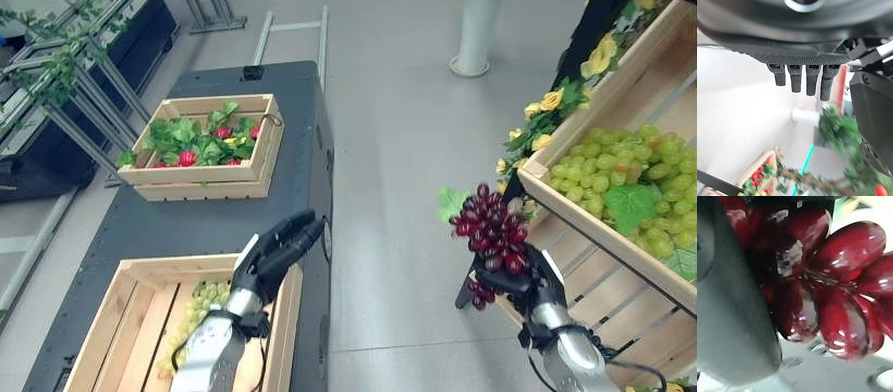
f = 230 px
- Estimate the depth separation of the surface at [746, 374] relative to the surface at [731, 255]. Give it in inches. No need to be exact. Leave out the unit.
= 1
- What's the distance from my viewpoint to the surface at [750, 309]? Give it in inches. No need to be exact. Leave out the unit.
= 3
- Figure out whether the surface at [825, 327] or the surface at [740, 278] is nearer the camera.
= surface at [740, 278]
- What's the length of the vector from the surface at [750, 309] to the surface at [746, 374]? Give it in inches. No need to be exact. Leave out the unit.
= 1
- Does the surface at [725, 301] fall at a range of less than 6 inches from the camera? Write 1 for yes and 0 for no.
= 1
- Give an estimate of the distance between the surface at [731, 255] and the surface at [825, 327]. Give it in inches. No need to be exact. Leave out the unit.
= 2
